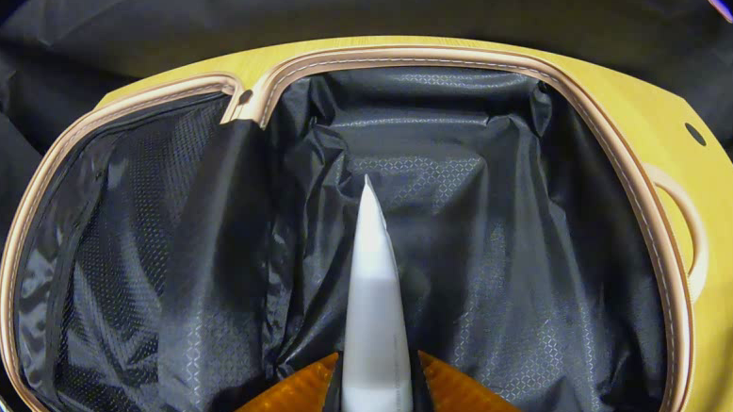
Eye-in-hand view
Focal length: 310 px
<question>Camera-to-surface at 497,107 range? Use mm. Just the number.</question>
<answer>194</answer>
<question>Distance of the surface at 333,114 from the lens? Use mm. Just the number.</question>
<answer>208</answer>
<question>Are the camera and the surface at 329,204 less than 150 millimetres apart? Yes or no?</question>
<answer>no</answer>
<question>Given the surface at 460,156 and the surface at 144,213, return the one farther from the camera.</question>
<answer>surface at 460,156</answer>
<question>Give me the range from the camera to the surface at 183,320. Use mm. Just the number.</question>
<answer>95</answer>
<question>Please give distance of the surface at 183,320 from the surface at 329,204. Use mm. Just the number.</question>
<answer>117</answer>
